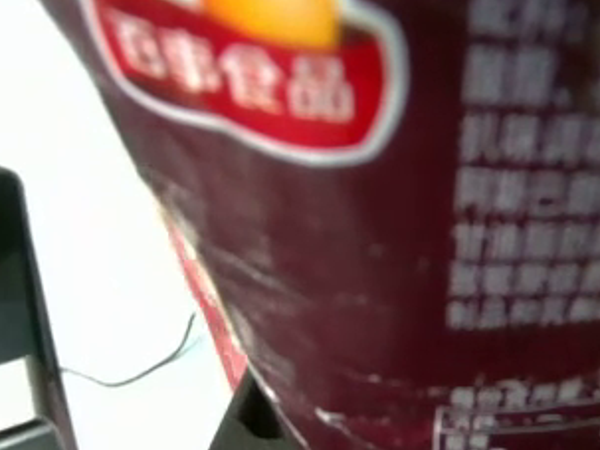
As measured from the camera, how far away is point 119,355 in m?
1.288

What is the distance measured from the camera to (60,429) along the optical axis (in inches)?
17.64

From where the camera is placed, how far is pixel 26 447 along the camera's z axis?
1.433 feet

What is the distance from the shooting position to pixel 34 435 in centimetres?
43.8
